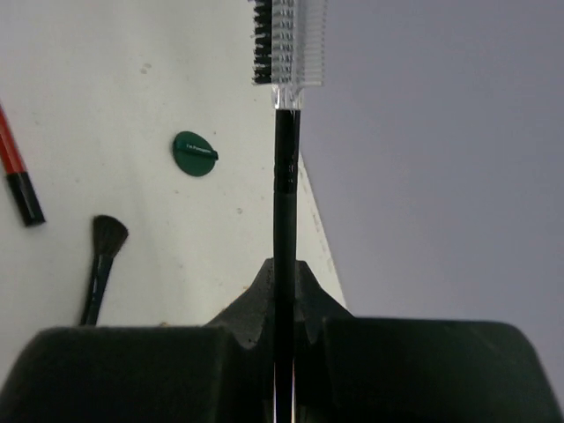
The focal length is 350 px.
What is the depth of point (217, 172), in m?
0.409
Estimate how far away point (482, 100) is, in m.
0.395
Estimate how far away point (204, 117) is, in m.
0.423
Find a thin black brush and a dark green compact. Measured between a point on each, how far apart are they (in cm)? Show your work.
Thin black brush: at (110, 233), depth ~ 29.4 cm
Dark green compact: at (195, 156), depth ~ 38.5 cm
Difference across the image ~ 9.5 cm
Depth difference = 38.5 - 29.4 = 9.1 cm
Total distance = sqrt(difference across the image**2 + depth difference**2) = sqrt(9.5**2 + 9.1**2) = 13.2 cm
